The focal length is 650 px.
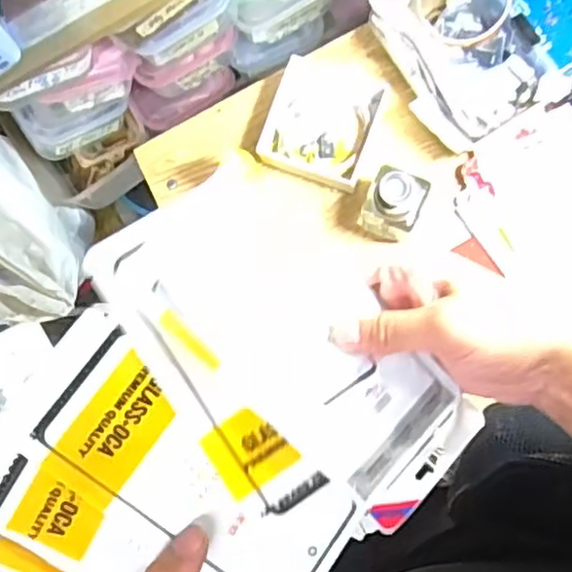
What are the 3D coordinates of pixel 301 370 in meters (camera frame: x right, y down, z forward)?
(0.008, 0.046, 0.357)

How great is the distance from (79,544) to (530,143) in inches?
20.37

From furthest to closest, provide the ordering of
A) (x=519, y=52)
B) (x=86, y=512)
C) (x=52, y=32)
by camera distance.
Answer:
(x=519, y=52), (x=52, y=32), (x=86, y=512)

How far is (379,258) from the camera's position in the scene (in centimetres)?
67.5

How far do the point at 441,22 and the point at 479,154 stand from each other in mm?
126

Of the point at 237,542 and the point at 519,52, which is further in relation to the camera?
the point at 519,52

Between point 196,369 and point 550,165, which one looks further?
point 550,165

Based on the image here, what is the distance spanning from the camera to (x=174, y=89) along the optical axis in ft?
2.58

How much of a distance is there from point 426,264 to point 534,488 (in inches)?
11.44

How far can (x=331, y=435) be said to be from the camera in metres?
0.35

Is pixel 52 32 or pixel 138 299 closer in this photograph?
pixel 138 299

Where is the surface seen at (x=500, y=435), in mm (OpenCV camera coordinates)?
(153, 107, 465)

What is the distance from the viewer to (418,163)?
64.1 centimetres

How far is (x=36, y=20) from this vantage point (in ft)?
1.60

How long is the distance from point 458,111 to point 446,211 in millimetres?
95

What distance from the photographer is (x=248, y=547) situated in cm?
34.6

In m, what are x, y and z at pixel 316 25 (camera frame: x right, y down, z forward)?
(0.037, -0.314, 0.805)

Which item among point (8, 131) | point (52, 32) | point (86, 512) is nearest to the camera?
point (86, 512)

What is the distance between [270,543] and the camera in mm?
349

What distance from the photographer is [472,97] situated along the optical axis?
2.020 ft

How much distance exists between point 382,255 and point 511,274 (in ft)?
0.41

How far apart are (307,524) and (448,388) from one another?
0.11m

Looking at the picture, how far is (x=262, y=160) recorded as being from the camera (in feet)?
2.16
